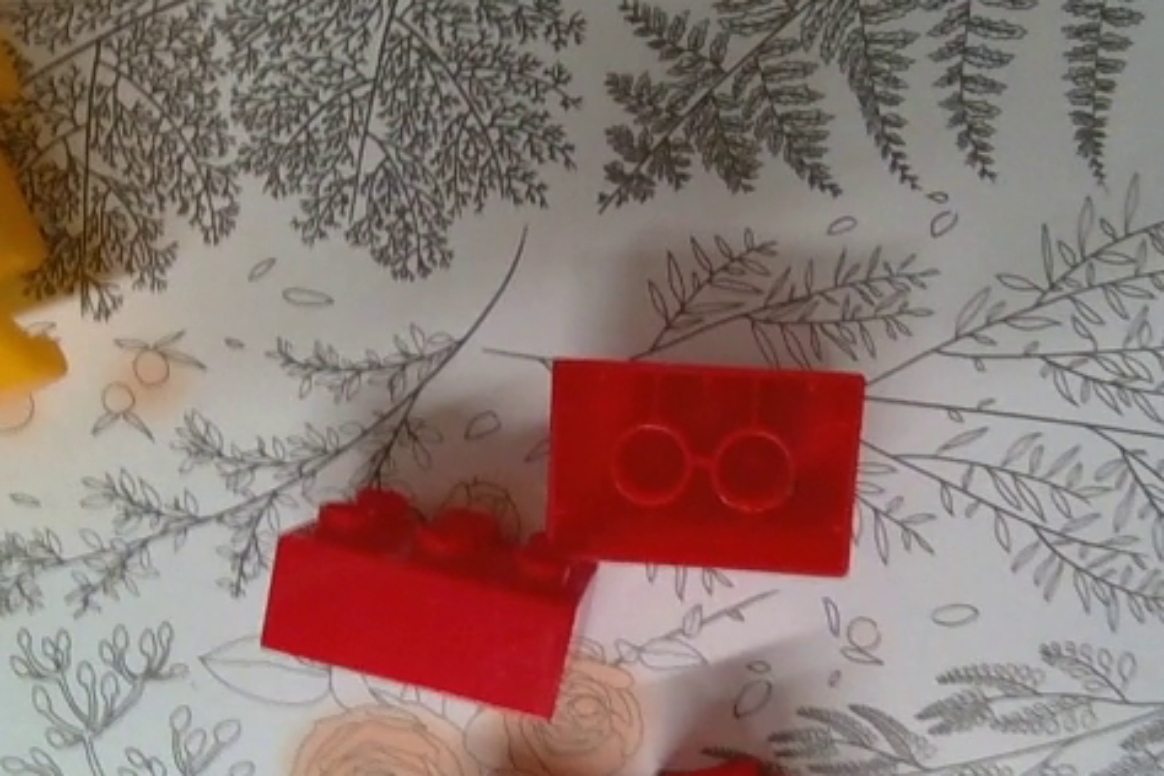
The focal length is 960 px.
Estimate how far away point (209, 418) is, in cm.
17.8
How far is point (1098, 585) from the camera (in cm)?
17.0
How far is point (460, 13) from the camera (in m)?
0.162
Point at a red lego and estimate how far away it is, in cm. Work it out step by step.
Pixel: (686, 465)
Edge pixels: (551, 459), (852, 474)
Size in the image = √((852 − 551)² + (474 − 459)²) = 301 px
True size ≈ 4.7 cm
Depth = focal length × true size ÷ size in the image = 960 × 4.7 ÷ 301 = 15.0 cm
